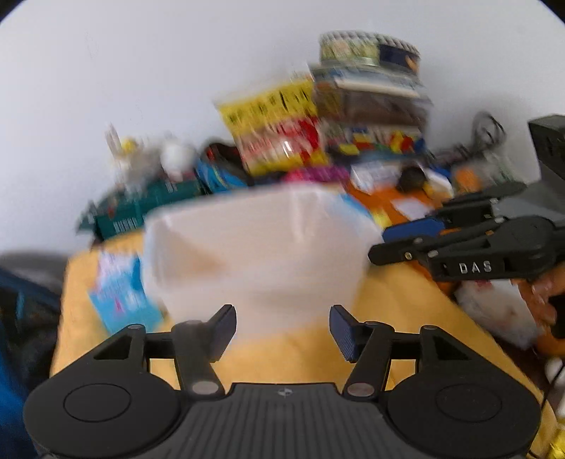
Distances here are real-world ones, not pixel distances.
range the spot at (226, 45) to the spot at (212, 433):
74 cm
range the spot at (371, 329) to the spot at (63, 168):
80 cm
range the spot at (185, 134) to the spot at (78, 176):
33 cm
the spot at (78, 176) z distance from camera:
55 cm
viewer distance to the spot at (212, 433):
4 cm
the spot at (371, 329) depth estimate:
10 cm
